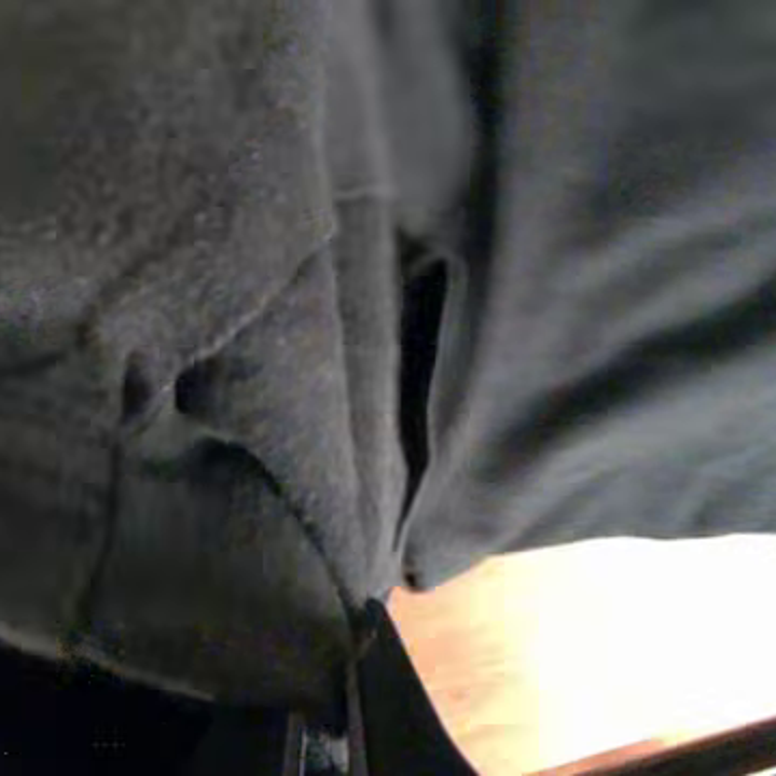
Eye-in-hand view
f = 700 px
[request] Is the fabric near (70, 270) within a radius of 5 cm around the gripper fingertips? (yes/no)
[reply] no
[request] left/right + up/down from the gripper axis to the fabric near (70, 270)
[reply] 6.1 cm to the left, 2.5 cm up
